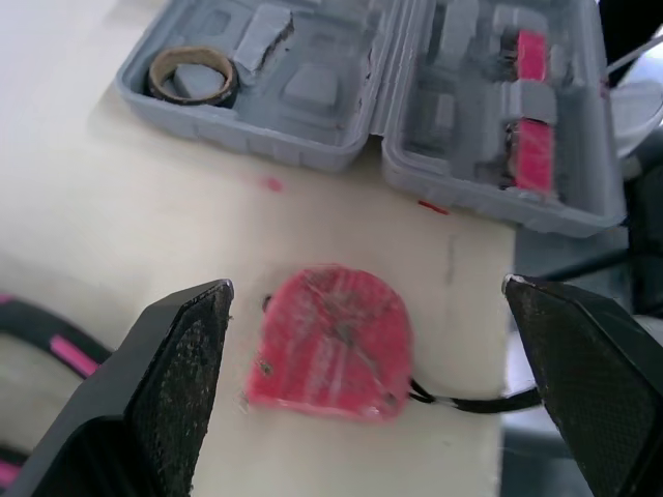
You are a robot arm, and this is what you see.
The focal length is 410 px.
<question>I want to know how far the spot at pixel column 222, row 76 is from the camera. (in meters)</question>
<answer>Around 0.200 m.</answer>
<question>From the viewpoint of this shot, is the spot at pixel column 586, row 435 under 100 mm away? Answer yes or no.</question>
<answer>yes</answer>
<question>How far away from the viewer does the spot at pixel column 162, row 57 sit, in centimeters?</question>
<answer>19.4 cm, roughly.</answer>
